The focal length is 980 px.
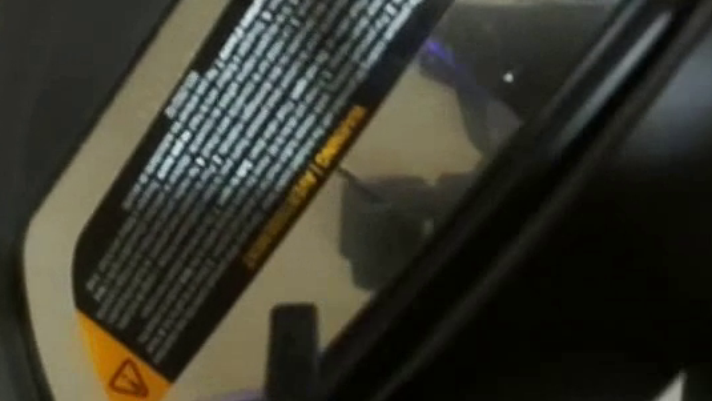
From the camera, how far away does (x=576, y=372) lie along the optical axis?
0.504 ft

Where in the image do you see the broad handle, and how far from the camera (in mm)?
(674, 172), 148 mm

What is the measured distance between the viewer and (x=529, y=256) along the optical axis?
150 mm

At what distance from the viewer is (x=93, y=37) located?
0.20 metres

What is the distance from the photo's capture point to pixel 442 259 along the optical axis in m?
0.16

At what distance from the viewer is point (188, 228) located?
0.20m

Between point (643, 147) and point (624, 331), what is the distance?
0.094ft

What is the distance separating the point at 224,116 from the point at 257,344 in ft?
0.16

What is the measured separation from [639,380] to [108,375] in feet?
0.40

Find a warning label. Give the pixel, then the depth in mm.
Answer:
[286, 135], 195 mm

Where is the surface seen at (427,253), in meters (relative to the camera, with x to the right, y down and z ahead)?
(0.012, 0.009, 0.159)

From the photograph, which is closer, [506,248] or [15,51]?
[506,248]

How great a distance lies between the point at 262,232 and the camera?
201mm

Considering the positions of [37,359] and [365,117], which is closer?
[365,117]

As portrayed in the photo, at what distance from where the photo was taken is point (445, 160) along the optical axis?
18.9 centimetres

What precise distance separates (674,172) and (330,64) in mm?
71

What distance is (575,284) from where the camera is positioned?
0.495 feet

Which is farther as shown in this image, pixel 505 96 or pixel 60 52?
pixel 60 52

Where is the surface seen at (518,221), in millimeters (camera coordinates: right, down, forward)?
(25, 3, 152)
